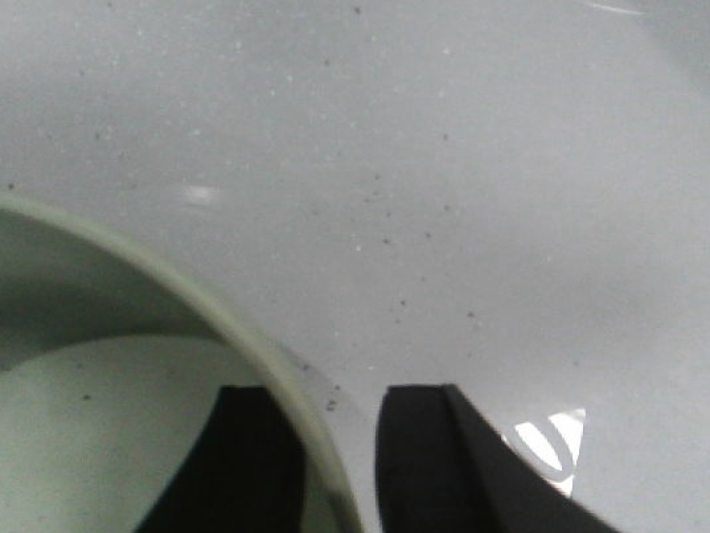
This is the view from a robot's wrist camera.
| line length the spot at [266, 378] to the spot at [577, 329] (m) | 0.077 |
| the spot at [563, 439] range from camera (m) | 0.164 |
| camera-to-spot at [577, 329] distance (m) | 0.162 |
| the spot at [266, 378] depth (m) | 0.163 |
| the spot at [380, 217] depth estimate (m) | 0.161 |
